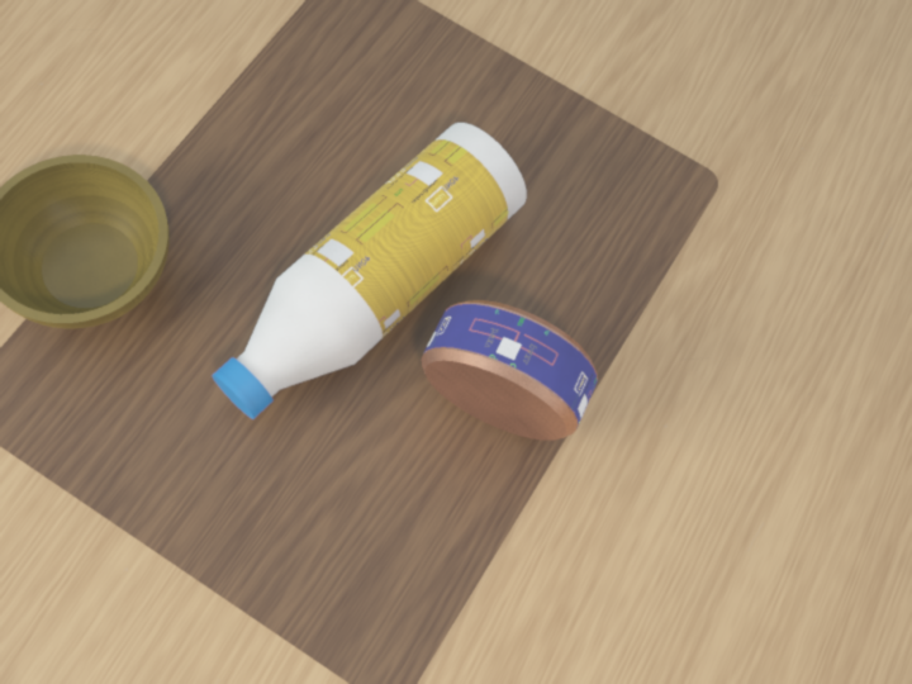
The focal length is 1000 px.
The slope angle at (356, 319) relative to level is 43 degrees.
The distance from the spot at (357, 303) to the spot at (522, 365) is 0.09 m.
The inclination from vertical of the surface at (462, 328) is 48 degrees.
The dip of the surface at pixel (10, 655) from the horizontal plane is 0 degrees.
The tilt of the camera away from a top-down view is 21 degrees.
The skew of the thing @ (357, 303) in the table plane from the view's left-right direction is 47 degrees.
